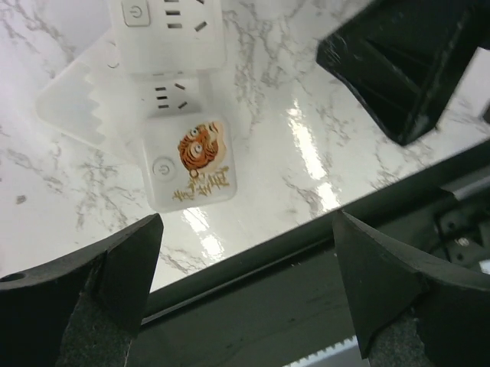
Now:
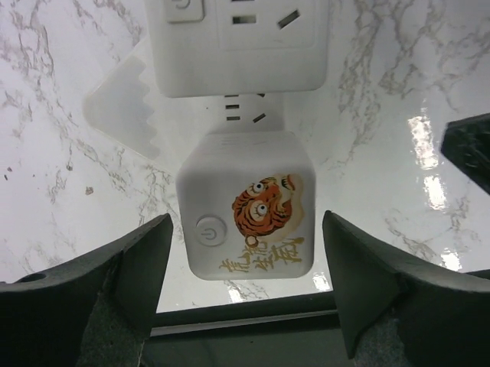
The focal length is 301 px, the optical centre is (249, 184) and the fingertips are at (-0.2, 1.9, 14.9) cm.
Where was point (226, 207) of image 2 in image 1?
[173, 149]
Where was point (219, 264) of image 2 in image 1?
[172, 195]
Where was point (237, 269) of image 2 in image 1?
[186, 198]
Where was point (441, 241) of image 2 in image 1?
[321, 187]
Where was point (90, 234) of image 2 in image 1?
[22, 243]
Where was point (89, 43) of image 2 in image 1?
[21, 60]
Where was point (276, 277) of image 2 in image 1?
[214, 201]
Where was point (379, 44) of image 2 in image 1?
[256, 54]
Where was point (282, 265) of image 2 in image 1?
[216, 190]
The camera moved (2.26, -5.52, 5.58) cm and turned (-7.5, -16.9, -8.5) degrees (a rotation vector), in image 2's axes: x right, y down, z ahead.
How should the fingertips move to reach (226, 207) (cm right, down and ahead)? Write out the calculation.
Same point in image 1: (173, 149)
Lens distortion: small
Without the rotation = (173, 149) rotated by (7.5, 16.9, 8.5) degrees = (271, 105)
Parallax in y = 105 - 207 = -102 px
Pixels from centre = 105 - 184 = -79 px
Depth = (focal length × move down - pixels from centre × move ahead) / parallax = (301 × (-5.52) - (-79) × 5.58) / (-102) = (-1661.52 - (-440.82)) / (-102) = -1220.7 / (-102) = 12.0 cm
Right of the camera = (x - centre x) × depth / focal length = (226 - 249) × 12.0 / 301 = -0.9 cm
Down from the camera = (y - centre y) × depth / focal length = (207 - 184) × 12.0 / 301 = 0.9 cm
Offset = (right, down, depth) - fingertips = (-0.9, 0.9, 12.0) - (-0.2, 1.9, 14.9) = (-0.7, -1.0, -2.9) cm
Is that point where the fingertips would close? no
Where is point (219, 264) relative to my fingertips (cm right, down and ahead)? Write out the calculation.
Same point in image 1: (172, 195)
Lens distortion: small
Without the rotation = (172, 195) rotated by (7.5, 16.9, 8.5) degrees = (264, 151)
Parallax in y = 151 - 264 = -113 px
Pixels from centre = 151 - 184 = -33 px
Depth = (focal length × move down - pixels from centre × move ahead) / parallax = (301 × (-5.52) - (-33) × 5.58) / (-113) = (-1661.52 - (-184.14)) / (-113) = -1477.38 / (-113) = 13.1 cm
Right of the camera = (x - centre x) × depth / focal length = (219 - 249) × 13.1 / 301 = -1.3 cm
Down from the camera = (y - centre y) × depth / focal length = (264 - 184) × 13.1 / 301 = 3.5 cm
Offset = (right, down, depth) - fingertips = (-1.3, 3.5, 13.1) - (-0.2, 1.9, 14.9) = (-1.1, 1.6, -1.8) cm
Is that point where the fingertips would close? yes
